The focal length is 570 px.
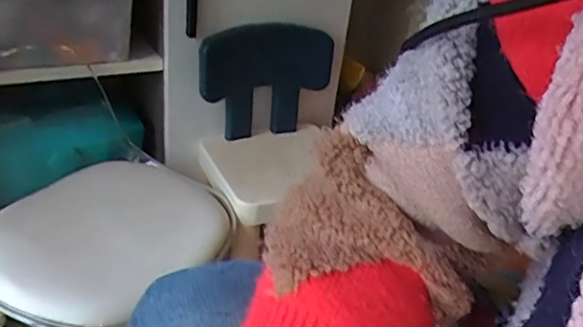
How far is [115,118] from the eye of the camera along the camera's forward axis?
1014 millimetres

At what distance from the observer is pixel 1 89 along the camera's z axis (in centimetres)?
85.9

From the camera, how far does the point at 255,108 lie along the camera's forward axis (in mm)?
1056

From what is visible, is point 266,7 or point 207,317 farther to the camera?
point 266,7

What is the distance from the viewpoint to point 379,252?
300 mm

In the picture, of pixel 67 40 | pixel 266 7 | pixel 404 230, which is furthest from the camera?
pixel 266 7

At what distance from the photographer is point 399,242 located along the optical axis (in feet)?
0.968

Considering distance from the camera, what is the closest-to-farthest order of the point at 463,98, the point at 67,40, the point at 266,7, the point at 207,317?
the point at 463,98 → the point at 207,317 → the point at 67,40 → the point at 266,7

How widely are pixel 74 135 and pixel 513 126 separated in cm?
85.2

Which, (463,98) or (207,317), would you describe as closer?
(463,98)

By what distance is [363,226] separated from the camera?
298 mm

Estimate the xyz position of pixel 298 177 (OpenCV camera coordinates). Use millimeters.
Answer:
(13, 27, 1095)

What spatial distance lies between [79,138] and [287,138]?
0.373m

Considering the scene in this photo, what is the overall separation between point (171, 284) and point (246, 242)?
1.811 ft

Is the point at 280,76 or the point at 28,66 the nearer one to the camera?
the point at 28,66

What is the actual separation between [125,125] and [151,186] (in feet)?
0.665

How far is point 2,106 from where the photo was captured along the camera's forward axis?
2.884 feet

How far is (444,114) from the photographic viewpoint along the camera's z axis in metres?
0.254

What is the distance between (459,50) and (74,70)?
0.774 m

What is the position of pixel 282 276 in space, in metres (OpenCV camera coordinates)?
(-0.005, 0.060, 0.303)

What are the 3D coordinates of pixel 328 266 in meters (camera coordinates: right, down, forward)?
(0.019, 0.054, 0.299)

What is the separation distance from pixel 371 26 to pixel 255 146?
432mm

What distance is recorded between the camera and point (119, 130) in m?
1.027
